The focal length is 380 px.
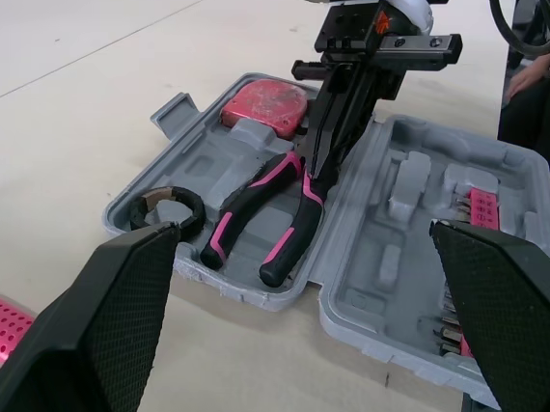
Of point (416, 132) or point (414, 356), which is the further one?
point (416, 132)

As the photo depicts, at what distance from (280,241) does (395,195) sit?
0.09 m

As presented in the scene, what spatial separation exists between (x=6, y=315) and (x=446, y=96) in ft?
1.27

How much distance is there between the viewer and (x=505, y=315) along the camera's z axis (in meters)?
0.07

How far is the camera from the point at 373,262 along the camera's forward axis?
21.2 cm

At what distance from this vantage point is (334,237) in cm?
21.6

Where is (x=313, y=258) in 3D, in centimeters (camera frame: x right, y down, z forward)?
(2.0, 2.8, 20.5)

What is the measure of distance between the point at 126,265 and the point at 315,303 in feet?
0.48

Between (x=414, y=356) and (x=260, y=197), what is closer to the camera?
(x=414, y=356)

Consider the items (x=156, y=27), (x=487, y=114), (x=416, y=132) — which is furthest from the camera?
(x=156, y=27)

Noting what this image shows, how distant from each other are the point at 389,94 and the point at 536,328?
0.21 metres

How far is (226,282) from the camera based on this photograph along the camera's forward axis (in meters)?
0.19

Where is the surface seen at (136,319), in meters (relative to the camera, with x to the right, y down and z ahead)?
(-0.027, 0.022, 0.073)

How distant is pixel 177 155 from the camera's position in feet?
0.85

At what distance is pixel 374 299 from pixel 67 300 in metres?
0.16

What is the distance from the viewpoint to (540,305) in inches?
2.45

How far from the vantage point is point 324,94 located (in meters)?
0.23

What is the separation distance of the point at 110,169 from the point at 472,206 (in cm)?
24.5

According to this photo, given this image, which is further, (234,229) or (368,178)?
(368,178)

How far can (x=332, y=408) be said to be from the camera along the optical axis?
0.17 metres

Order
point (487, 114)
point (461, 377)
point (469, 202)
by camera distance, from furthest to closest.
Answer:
point (487, 114) > point (469, 202) > point (461, 377)

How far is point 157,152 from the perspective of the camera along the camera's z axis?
0.942ft

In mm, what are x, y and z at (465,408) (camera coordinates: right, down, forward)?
(85, 91, 169)
